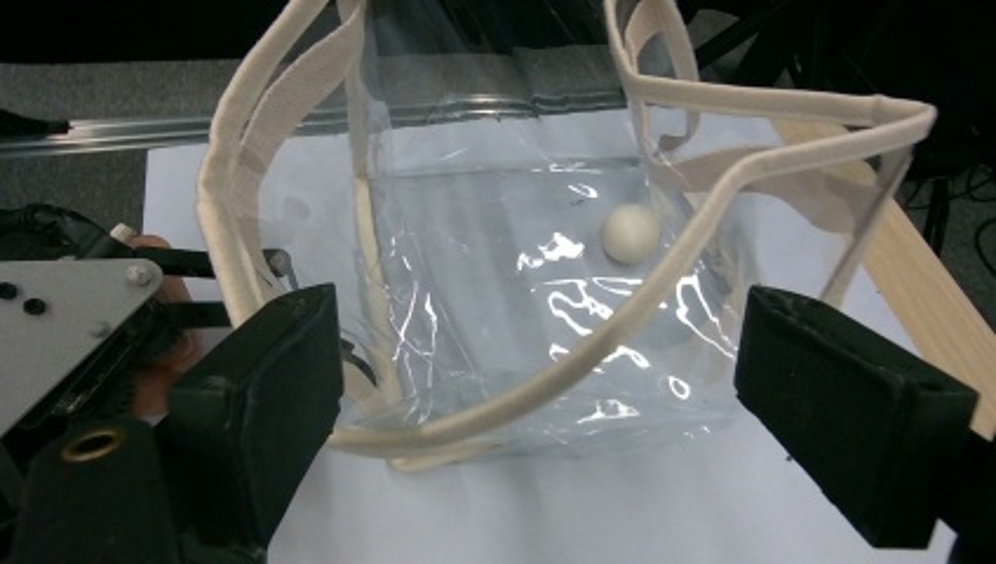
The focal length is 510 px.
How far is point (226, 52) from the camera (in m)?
1.279
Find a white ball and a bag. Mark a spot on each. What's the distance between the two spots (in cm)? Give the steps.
White ball: pixel (630, 229), depth ≈ 37.1 cm
Bag: pixel (543, 231), depth ≈ 36.2 cm
Difference across the image ≈ 6.4 cm
Depth difference = 37.1 - 36.2 = 0.9 cm
Total distance = √(difference across the image² + depth difference²) = √(6.4² + 0.9²) = 6.5 cm
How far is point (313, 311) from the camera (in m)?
0.084
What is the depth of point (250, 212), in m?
0.183
